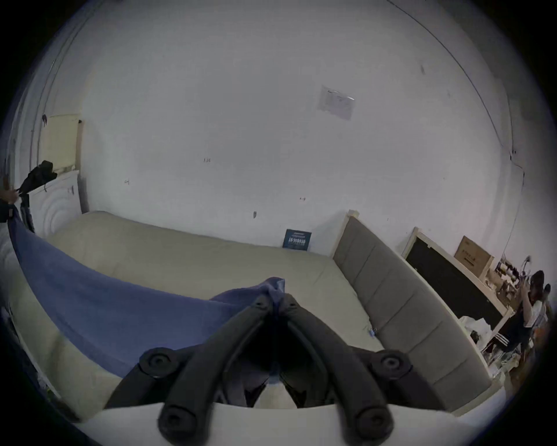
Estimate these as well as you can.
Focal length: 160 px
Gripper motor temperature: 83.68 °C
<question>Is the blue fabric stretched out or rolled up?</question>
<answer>It is stretched out.</answer>
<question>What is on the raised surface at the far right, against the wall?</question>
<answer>It is a brown cardboard box.</answer>
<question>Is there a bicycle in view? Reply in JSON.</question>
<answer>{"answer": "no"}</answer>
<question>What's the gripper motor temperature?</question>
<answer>The gripper motor temperature is 83.68 °C.</answer>
<question>Checking: how far is the grey padded headboard at pixel x=407, y=311 from my camera right now?</question>
<answer>16.3 inches</answer>
